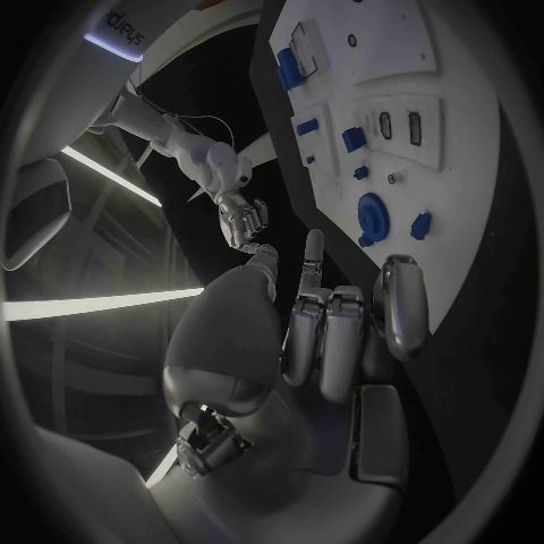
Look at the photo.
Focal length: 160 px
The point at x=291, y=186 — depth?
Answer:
roughly 0.560 m
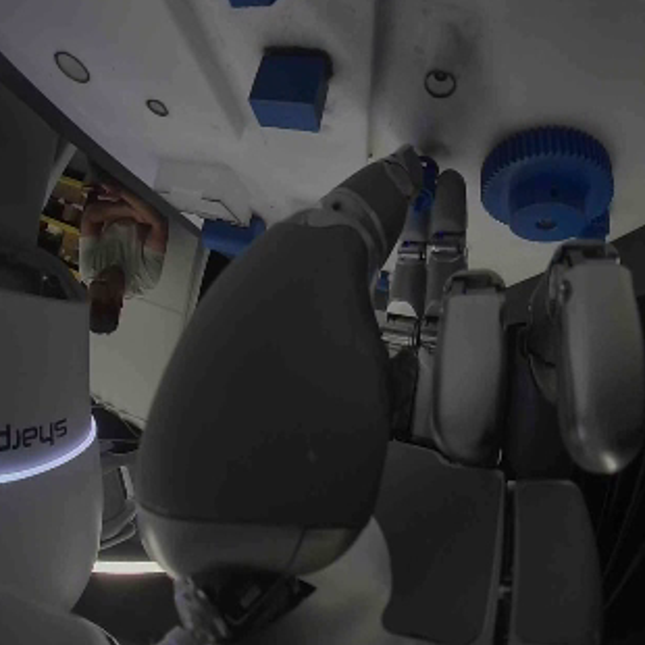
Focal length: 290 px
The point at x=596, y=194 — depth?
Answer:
roughly 0.078 m
